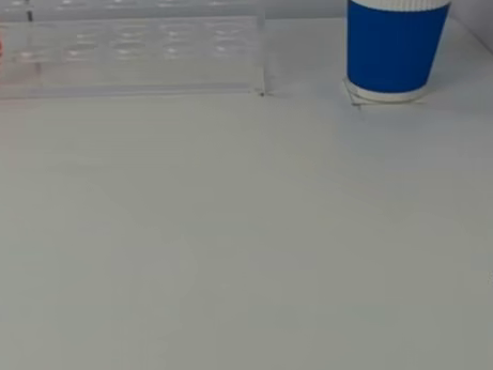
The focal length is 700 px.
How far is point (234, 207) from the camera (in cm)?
39.8
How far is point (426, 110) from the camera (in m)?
0.489
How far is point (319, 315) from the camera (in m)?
0.323
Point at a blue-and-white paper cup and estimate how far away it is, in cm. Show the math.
Pixel: (396, 2)
Endpoints: (347, 24), (443, 24)
Apparent size = 443 - 347 = 96 px
Actual size: about 6.3 cm
Distance from the camera = focal length * actual size / apparent size = 700 * 6.3 / 96 = 45.9 cm
